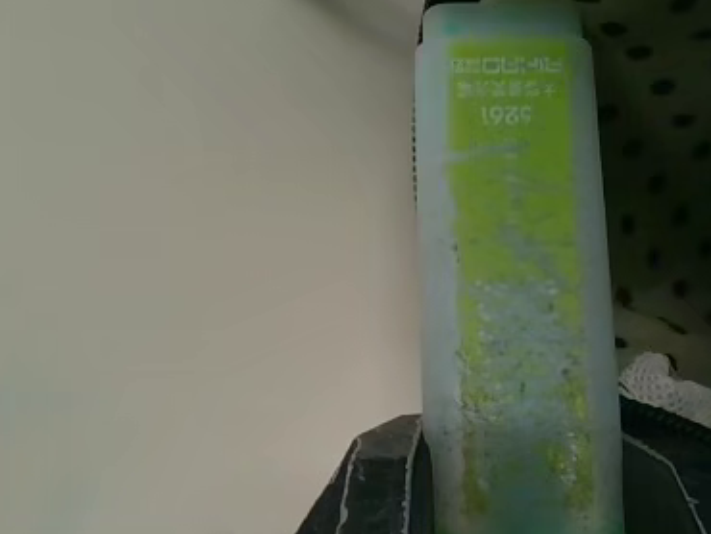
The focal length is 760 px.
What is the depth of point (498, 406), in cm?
8.6
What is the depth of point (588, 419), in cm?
8.6
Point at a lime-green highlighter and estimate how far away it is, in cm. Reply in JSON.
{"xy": [517, 323], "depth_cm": 8.7}
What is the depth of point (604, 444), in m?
0.09
